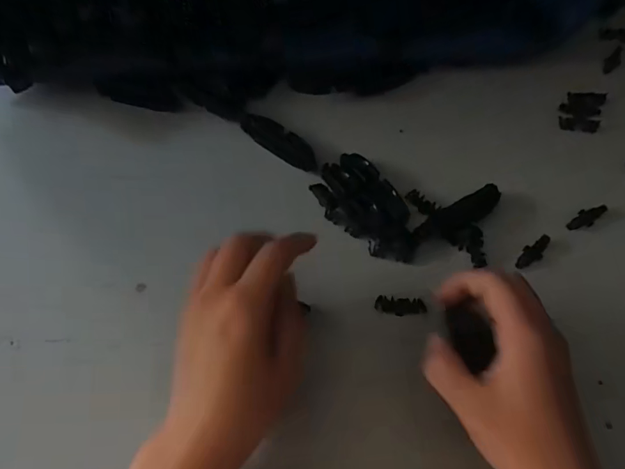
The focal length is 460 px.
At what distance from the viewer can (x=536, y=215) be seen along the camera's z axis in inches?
14.46

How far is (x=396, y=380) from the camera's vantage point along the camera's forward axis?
0.33m

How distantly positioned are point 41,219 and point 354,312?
24.2 centimetres

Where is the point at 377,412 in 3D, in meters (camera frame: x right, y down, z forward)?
(0.044, 0.122, 0.315)

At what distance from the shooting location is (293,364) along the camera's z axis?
0.25 m

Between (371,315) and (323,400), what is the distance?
0.07 metres

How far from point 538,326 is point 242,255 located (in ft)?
0.55

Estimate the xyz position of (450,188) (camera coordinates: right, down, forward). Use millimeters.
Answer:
(113, -37, 377)

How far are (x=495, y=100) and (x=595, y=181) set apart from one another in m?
0.12

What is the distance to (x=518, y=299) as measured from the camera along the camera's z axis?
0.26m

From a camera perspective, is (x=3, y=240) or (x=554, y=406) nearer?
(x=554, y=406)

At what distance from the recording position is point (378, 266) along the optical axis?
348mm

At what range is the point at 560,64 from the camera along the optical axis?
0.47 m

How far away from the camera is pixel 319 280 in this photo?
33.5 centimetres

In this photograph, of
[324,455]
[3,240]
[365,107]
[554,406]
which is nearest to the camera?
[554,406]

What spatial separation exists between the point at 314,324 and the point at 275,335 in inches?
3.17

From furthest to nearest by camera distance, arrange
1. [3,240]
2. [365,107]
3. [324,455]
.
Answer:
[365,107] → [3,240] → [324,455]

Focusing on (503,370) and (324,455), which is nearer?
(503,370)

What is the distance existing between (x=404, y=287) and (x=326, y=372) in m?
0.09

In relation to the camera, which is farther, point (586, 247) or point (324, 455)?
point (586, 247)

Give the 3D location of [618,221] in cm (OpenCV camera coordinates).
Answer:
(24.5, -1.0, 36.8)

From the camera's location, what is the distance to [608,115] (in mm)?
426

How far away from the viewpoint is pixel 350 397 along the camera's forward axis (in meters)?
0.32
